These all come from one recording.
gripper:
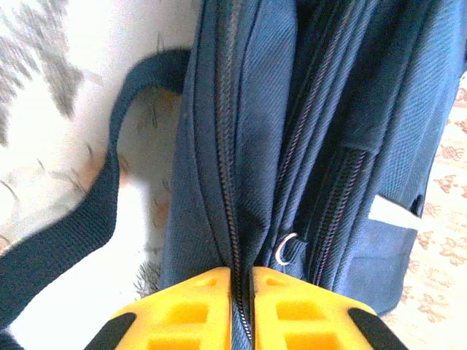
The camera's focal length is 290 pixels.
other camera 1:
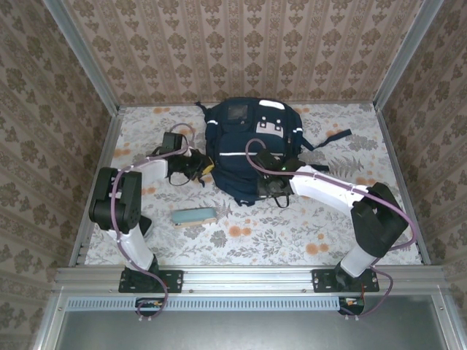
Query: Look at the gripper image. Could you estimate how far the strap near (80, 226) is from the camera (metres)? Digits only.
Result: 0.106
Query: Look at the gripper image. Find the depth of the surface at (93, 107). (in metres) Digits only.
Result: 0.098
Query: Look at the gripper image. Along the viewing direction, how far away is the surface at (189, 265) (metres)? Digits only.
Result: 0.098
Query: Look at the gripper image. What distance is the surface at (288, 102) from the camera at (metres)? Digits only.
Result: 0.098
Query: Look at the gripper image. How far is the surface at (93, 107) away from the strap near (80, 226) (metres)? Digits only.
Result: 0.044
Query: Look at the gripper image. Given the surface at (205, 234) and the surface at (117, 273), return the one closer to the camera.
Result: surface at (205, 234)
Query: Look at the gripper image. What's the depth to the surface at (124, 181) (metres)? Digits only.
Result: 0.116
